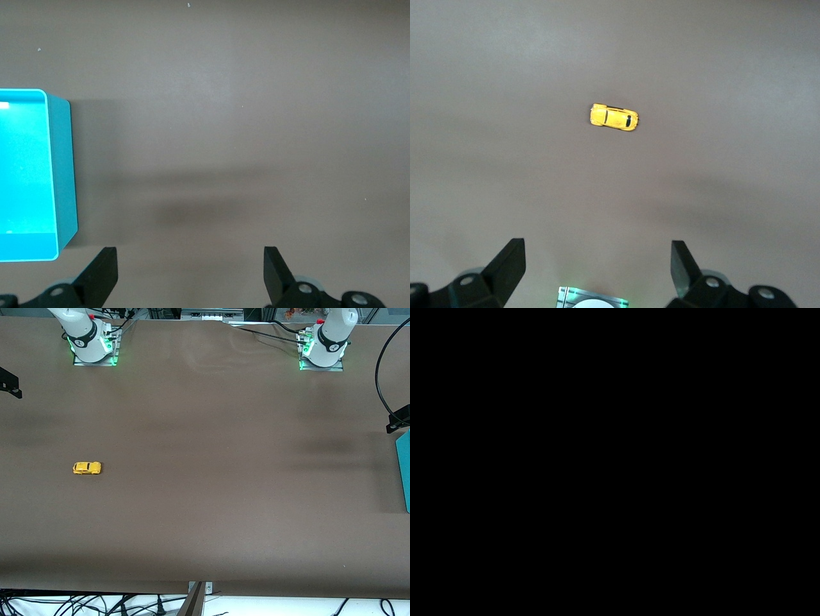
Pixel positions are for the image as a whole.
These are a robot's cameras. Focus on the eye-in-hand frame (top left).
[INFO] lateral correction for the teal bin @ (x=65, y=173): left
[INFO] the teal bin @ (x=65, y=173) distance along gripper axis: 0.334 m
